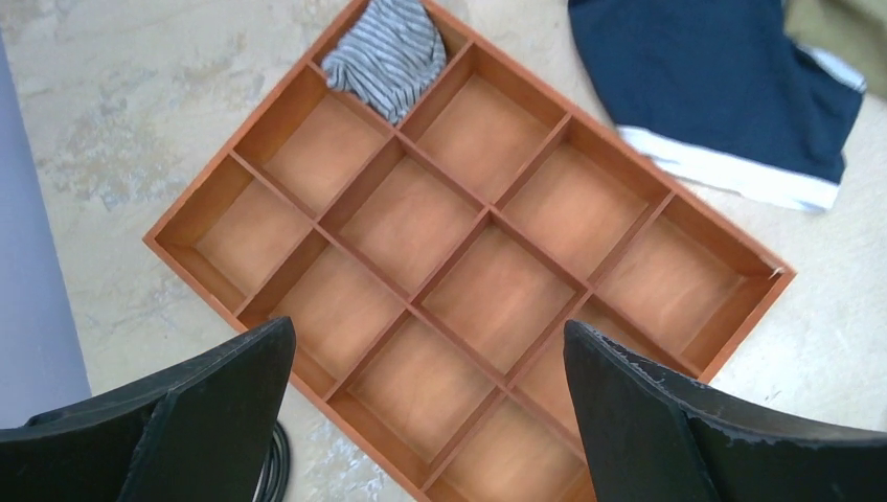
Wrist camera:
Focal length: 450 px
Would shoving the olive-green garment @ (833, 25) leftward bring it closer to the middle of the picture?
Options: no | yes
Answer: yes
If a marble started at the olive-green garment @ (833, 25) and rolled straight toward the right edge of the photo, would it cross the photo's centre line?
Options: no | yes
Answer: no
